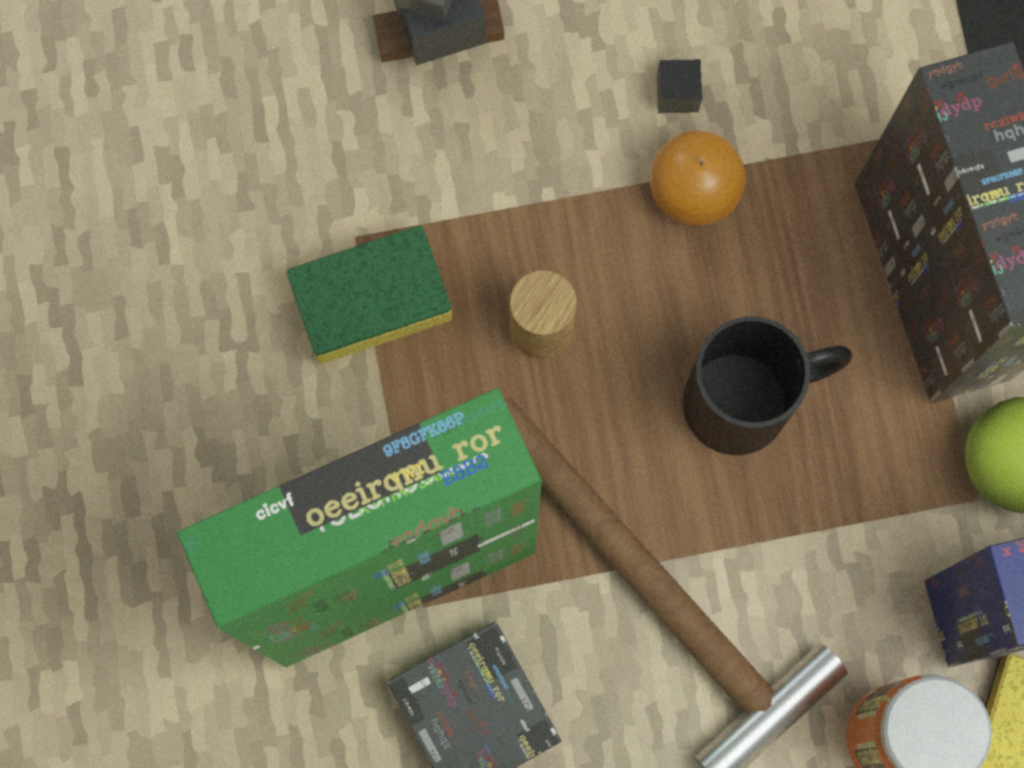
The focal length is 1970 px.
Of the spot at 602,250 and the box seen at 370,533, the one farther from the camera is the spot at 602,250.
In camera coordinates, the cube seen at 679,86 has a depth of 1.34 m.
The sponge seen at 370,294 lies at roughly 1.31 m from the camera.
